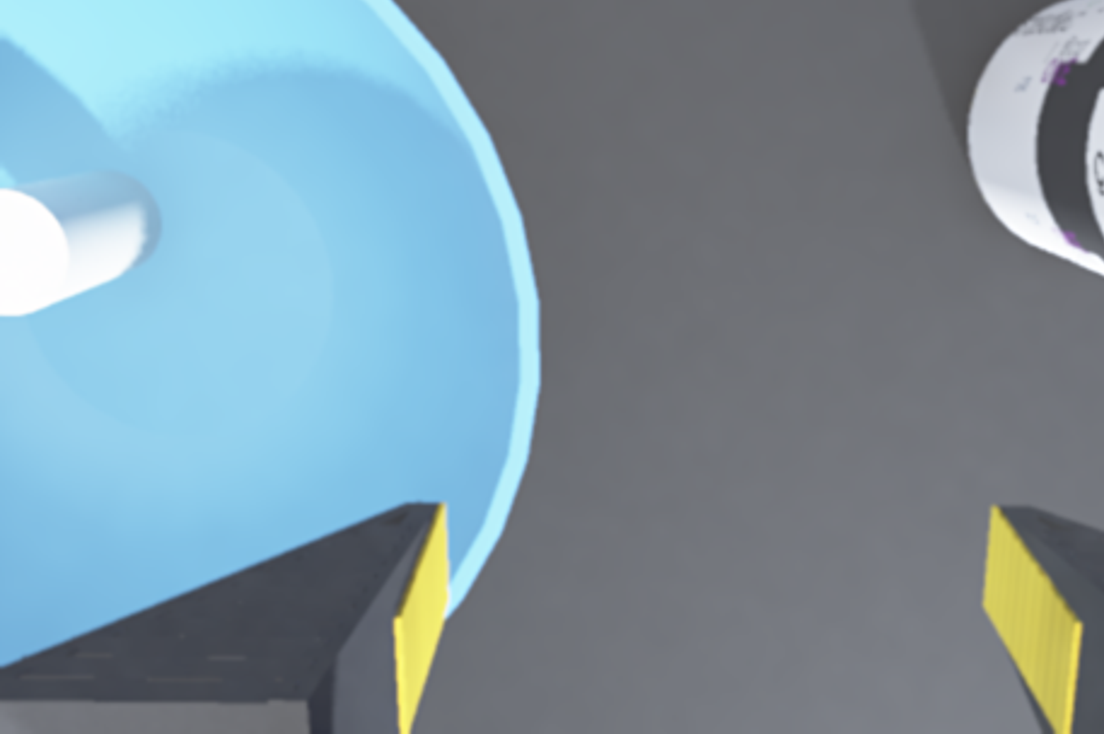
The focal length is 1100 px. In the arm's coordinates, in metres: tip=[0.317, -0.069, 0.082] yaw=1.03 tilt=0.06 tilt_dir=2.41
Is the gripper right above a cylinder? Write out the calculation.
Cylinder: at (71, 235)
Going straight down, the gripper lands at: (676, 344)
Offset right in the image ≈ -0.108 m
Offset up in the image ≈ 0.030 m
Image right, in the arm's axes = (cos(yaw), sin(yaw)) = (cos(1.03), sin(1.03)) = (0.515, 0.857)
Image up, in the arm's axes = (-sin(yaw), cos(yaw)) = (-0.857, 0.515)
Move = offset right · image right + offset up · image up = -0.108 · (0.515, 0.857) + 0.030 · (-0.857, 0.515) = (-0.081, -0.077) m
New position = tip + move = (0.317, -0.069) + (-0.081, -0.077) = (0.236, -0.146) m
Distance to move = √((-0.081)² + (-0.077)²) = 0.112 m
Lined up (within 0.02 m)? 0.112 ≥ 0.02, so no
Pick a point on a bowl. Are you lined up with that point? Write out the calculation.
Bowl: at (271, 266)
Going straight down, the gripper lands at: (676, 344)
Offset right in the image ≈ -0.085 m
Offset up in the image ≈ 0.018 m
Image right, in the arm's axes = (cos(yaw), sin(yaw)) = (cos(1.03), sin(1.03)) = (0.515, 0.857)
Image up, in the arm's axes = (-sin(yaw), cos(yaw)) = (-0.857, 0.515)
Move = offset right · image right + offset up · image up = -0.085 · (0.515, 0.857) + 0.018 · (-0.857, 0.515) = (-0.059, -0.064) m
New position = tip + move = (0.317, -0.069) + (-0.059, -0.064) = (0.258, -0.133) m
Distance to move = √((-0.059)² + (-0.064)²) = 0.087 m
Lined up (within 0.02 m)? 0.087 ≥ 0.02, so no
